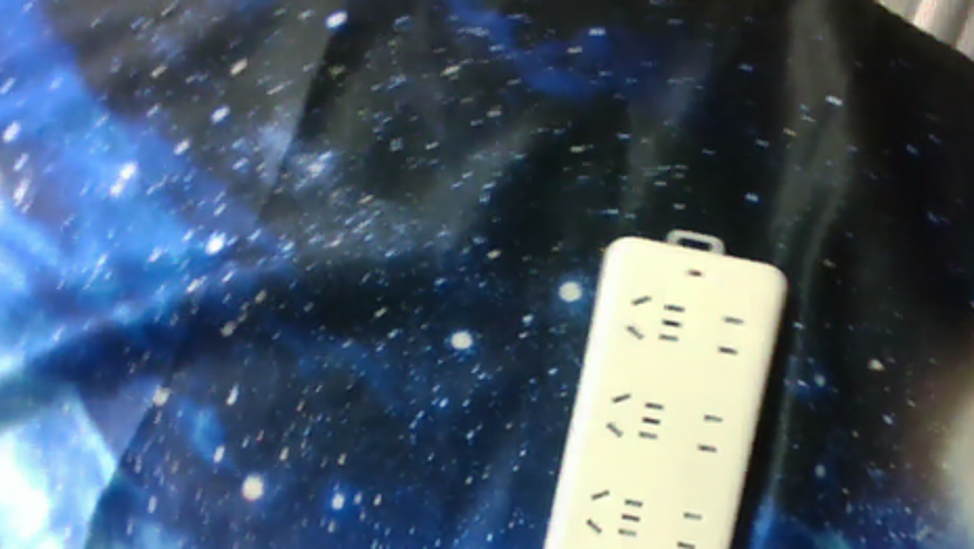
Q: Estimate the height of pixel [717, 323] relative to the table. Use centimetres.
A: Its height is 2.6 centimetres.
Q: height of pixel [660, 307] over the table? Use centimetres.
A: Its height is 2.5 centimetres.
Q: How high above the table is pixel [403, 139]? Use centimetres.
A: It's 0.0 centimetres up.
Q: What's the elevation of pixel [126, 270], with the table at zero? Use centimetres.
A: Its height is 0.0 centimetres.
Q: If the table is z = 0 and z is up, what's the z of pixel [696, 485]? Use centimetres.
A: Its height is 2.5 centimetres.
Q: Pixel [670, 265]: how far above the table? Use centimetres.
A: Its height is 2.6 centimetres.
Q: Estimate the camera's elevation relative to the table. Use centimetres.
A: It's 41.7 centimetres up.
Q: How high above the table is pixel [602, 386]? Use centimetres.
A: It's 2.4 centimetres up.
